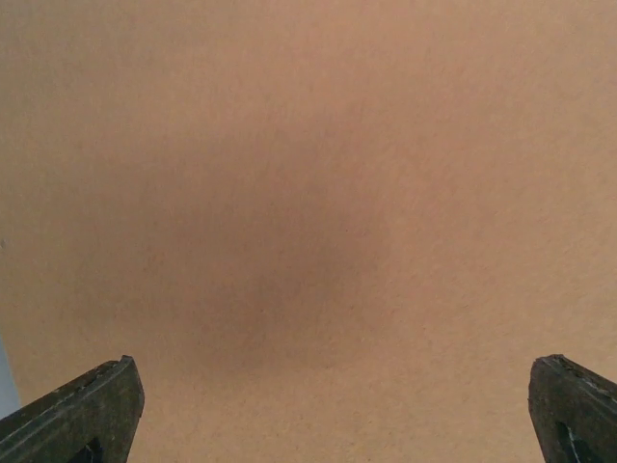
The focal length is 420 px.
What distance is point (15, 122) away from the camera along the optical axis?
0.616 ft

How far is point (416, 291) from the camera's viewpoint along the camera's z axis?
161 mm

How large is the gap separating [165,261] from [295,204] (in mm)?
58

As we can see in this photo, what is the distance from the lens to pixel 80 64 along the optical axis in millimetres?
190

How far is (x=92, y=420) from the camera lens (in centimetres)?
8.0

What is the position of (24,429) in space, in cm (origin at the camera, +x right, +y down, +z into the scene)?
(-4.3, 3.0, 6.5)

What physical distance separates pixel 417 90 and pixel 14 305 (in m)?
0.189

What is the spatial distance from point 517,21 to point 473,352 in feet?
0.458

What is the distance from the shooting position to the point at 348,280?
0.164 metres

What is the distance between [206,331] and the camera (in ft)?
0.545

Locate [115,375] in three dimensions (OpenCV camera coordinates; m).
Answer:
(-0.040, 0.030, 0.088)

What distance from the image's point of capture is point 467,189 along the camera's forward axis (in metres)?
0.165

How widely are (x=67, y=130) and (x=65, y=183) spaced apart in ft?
0.079

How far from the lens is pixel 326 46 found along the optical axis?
18.0 centimetres

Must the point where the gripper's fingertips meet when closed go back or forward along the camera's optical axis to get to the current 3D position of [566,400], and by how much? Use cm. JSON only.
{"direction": "back", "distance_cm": 1.8}

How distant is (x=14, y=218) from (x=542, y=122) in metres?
0.224

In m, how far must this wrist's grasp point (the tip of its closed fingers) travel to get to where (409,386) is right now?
0.073

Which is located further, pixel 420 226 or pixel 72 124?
pixel 72 124

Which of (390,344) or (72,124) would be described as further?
(72,124)

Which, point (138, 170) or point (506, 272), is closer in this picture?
point (506, 272)

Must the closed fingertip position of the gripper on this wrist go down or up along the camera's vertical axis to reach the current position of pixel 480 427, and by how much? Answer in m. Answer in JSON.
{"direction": "down", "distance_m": 0.038}

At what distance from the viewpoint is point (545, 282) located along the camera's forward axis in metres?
0.156

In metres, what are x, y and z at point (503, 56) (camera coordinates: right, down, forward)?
(0.083, -0.074, 0.172)

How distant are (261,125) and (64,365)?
0.125 m

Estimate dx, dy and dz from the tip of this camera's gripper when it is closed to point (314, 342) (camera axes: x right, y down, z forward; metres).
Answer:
(-0.003, 0.009, 0.066)
